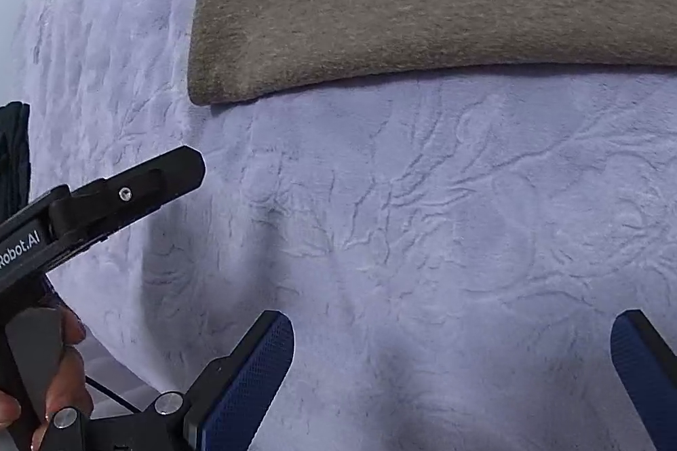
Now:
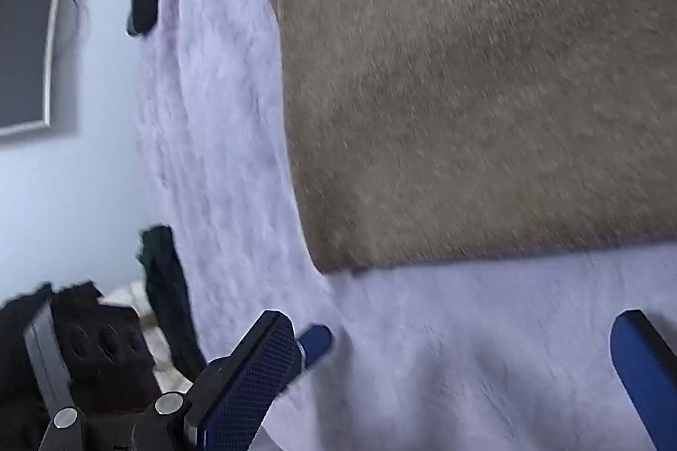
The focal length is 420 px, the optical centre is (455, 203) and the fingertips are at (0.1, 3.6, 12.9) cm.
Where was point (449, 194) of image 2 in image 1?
[325, 27]
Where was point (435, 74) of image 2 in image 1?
out of view
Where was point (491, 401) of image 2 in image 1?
[315, 215]
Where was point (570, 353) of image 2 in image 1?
[391, 159]
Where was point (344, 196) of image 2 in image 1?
[234, 35]
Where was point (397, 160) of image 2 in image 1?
[289, 5]
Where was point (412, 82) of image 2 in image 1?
out of view
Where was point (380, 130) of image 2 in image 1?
out of view
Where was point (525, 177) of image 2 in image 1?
[386, 14]
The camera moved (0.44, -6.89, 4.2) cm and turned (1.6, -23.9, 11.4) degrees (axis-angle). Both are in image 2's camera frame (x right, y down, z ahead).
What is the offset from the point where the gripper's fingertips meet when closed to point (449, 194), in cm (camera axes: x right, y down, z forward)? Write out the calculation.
Match in image 1: (325, 27)
Lens distortion: too large to triangulate
Depth by eye ≈ 15.3 cm
Right of the camera = (x - centre x) · depth / focal length = (449 - 455) · 15.3 / 420 = -0.2 cm
Down from the camera = (y - centre y) · depth / focal length = (194 - 203) · 15.3 / 420 = -0.3 cm
From the fingertips = (right, down, depth) - fingertips = (-0.2, -0.3, 15.3) - (0.1, 3.6, 12.9) = (-0.3, -3.9, 2.4) cm
Between the fingers? no
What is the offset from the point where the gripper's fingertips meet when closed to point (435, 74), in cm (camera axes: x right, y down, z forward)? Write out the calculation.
Match in image 1: out of view, so can't triangulate
Depth by eye ≈ 14.6 cm
Right of the camera = (x - centre x) · depth / focal length = (435 - 455) · 14.6 / 420 = -0.7 cm
Down from the camera = (y - centre y) · depth / focal length = (74 - 203) · 14.6 / 420 = -4.5 cm
From the fingertips = (right, down, depth) - fingertips = (-0.7, -4.5, 14.6) - (0.1, 3.6, 12.9) = (-0.8, -8.1, 1.7) cm
Between the fingers? no
